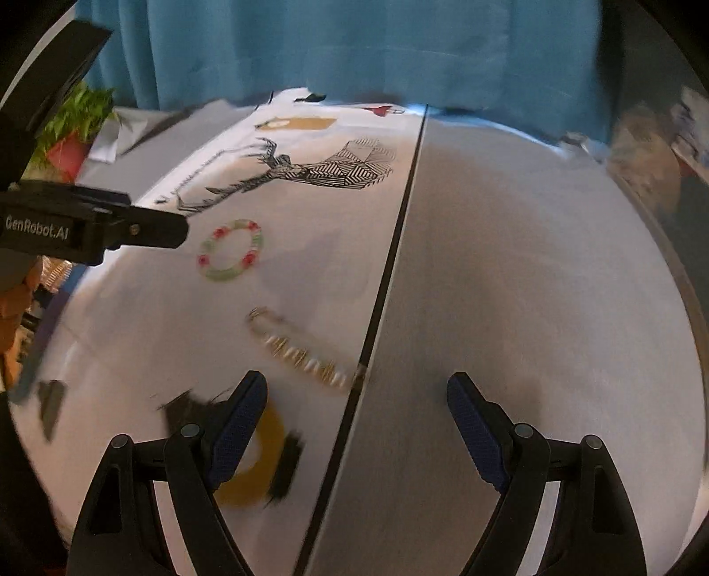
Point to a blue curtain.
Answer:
(337, 49)

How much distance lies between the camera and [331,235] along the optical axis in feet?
0.586

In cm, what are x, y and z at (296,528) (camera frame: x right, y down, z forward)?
(-2.4, 9.4, 8.1)

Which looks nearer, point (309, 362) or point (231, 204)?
point (309, 362)

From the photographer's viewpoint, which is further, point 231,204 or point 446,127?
point 446,127

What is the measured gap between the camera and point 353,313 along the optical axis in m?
0.143

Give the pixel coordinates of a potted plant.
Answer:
(71, 133)

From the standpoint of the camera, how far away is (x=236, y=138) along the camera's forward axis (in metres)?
0.314

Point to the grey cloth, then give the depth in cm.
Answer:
(532, 288), 15.0 cm

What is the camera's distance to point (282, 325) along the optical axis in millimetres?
139

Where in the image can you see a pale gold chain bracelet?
(306,355)

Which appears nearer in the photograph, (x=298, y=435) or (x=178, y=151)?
(x=298, y=435)

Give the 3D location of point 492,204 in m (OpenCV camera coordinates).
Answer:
(0.117, -0.082, 0.203)

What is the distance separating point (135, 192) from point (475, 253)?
399 millimetres

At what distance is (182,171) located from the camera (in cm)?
26.6

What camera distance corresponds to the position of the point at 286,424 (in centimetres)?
10.9

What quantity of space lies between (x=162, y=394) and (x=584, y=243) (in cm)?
33.2

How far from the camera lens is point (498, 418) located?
0.254ft

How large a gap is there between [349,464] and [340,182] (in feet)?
0.683

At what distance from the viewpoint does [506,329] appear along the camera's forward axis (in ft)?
0.440

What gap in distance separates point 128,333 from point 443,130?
0.417m
